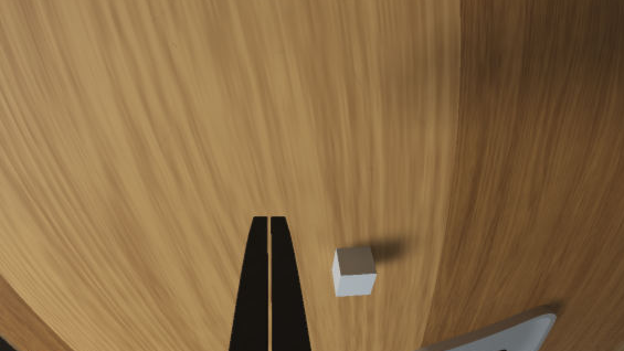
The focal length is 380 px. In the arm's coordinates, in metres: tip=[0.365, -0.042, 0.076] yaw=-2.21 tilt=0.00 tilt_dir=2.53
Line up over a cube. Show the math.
Cube: at (353, 272)
Spot straight below the gripper: (268, 137)
Gap right in the picture ≈ 0.051 m
Gap up in the picture ≈ -0.083 m
Picture right, in the arm's axes = (cos(yaw), sin(yaw)) = (cos(-2.21), sin(-2.21)) = (-0.597, -0.803)
Picture up, in the arm's axes = (-sin(yaw), cos(yaw)) = (0.803, -0.597)
Move = gap right × picture right + gap up × picture up = 0.051 × (-0.597, -0.803) + (-0.083) × (0.803, -0.597) = (-0.097, 0.009) m
New position = tip + move = (0.365, -0.042) + (-0.097, 0.009) = (0.268, -0.033) m
Length of the move = √((-0.097)² + 0.009²) = 0.097 m
Lined up before moving (within 0.02 m)? 0.097 ≥ 0.02, so no
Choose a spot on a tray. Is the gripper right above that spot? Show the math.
Tray: at (513, 341)
Spot straight below the gripper: (268, 137)
Gap right in the picture ≈ 0.278 m
Gap up in the picture ≈ -0.282 m
Picture right, in the arm's axes = (cos(yaw), sin(yaw)) = (cos(-2.21), sin(-2.21)) = (-0.597, -0.803)
Picture up, in the arm's axes = (-sin(yaw), cos(yaw)) = (0.803, -0.597)
Move = gap right × picture right + gap up × picture up = 0.278 × (-0.597, -0.803) + (-0.282) × (0.803, -0.597) = (-0.392, -0.055) m
New position = tip + move = (0.365, -0.042) + (-0.392, -0.055) = (-0.027, -0.097) m
Length of the move = √((-0.392)² + (-0.055)²) = 0.396 m
Lined up (within 0.02 m)? 0.396 ≥ 0.02, so no
